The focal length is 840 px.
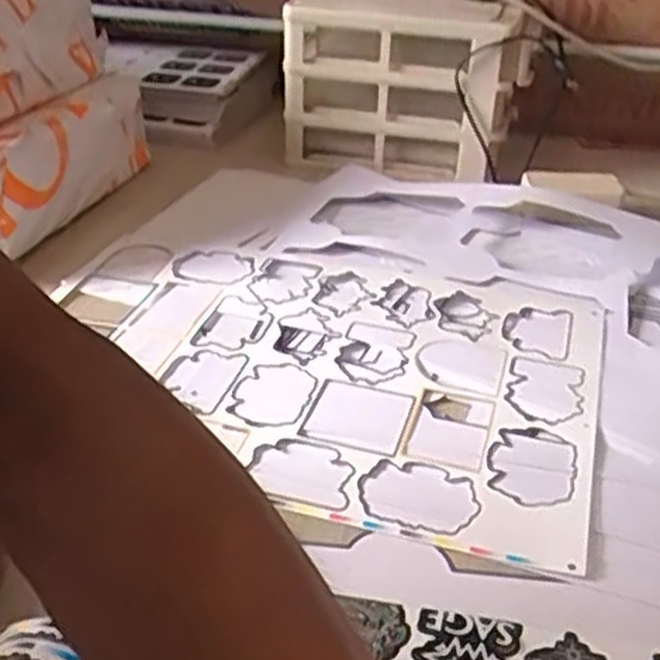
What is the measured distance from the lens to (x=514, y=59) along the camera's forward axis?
917mm

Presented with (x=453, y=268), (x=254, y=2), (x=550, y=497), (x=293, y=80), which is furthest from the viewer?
(x=254, y=2)

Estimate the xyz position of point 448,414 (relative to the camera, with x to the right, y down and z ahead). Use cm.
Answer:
(8.9, 6.4, 63.1)

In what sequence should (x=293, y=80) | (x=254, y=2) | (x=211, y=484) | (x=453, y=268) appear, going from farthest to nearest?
(x=254, y=2) > (x=293, y=80) > (x=453, y=268) > (x=211, y=484)

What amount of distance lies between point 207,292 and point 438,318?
211mm

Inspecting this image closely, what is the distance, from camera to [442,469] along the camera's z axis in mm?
577

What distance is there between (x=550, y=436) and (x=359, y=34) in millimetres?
559

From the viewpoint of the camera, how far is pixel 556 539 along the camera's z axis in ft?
1.71

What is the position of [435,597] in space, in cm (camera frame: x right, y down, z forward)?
(6.2, 15.7, 48.9)

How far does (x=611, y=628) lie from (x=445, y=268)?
1.311 feet

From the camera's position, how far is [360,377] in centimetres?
66.3

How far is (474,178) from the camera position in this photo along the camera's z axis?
0.98 m

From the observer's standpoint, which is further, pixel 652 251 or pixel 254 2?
pixel 254 2

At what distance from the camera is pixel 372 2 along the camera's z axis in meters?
1.00

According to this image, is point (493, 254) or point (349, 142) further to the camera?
point (349, 142)

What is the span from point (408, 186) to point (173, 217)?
283 mm

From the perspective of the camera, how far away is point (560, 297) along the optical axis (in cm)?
76.0

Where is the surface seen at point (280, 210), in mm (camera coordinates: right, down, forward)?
(-55, -132, 930)

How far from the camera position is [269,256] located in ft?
2.70

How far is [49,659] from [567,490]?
34.4 cm

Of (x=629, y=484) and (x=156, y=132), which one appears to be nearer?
(x=629, y=484)

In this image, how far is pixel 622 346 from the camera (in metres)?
0.70

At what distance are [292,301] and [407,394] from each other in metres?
0.16
